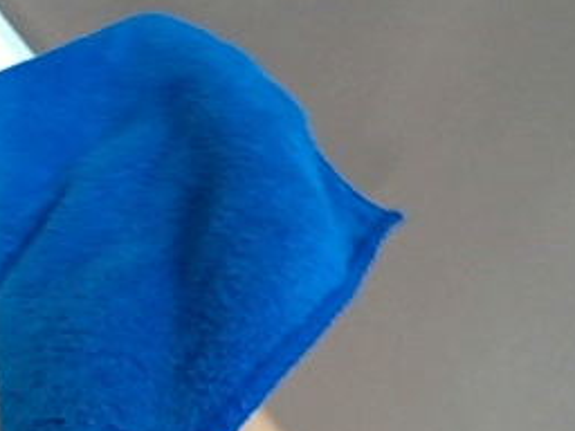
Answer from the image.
**Question:** what is the distance from camera to point [326, 133] minus the distance to the towel located at [153, 310]
**Answer:** Estimated 281 mm.

**Question:** Which one is deeper in the image, point [571, 81] or point [194, 151]?
**Answer:** Point [571, 81] is more distant.

**Question:** camera to point [418, 164] distance pls
**Answer:** It's about 456 mm away.

**Question:** Length of the straight line joining point [3, 236] and the towel located at [153, 310]?
**Answer:** ~41 mm

**Question:** Of the two, point [3, 236] and point [533, 135], which is closest to the camera?
**Answer:** Point [3, 236] is the nearer one.

